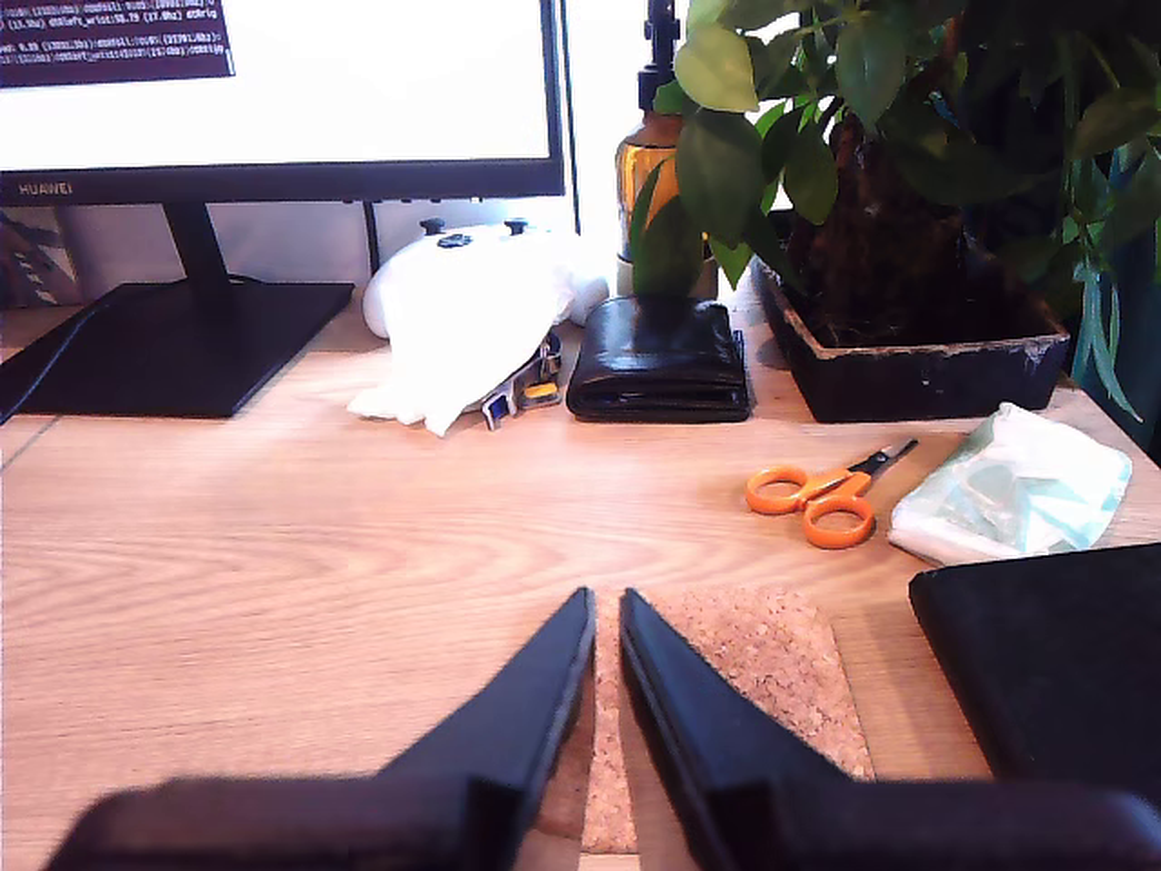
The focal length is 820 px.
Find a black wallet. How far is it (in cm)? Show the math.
Pixel: (657, 360)
Opposite edges: (576, 358), (745, 363)
Apparent size = √((745 - 576)² + (363 - 358)²) = 169 px
True size ≈ 9.0 cm
Depth = focal length · true size / apparent size = 820 · 9.0 / 169 = 43.7 cm
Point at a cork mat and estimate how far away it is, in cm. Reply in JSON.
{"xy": [762, 663], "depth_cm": 27.9}
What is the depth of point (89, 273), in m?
0.626
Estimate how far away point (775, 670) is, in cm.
27.5
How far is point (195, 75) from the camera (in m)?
0.401
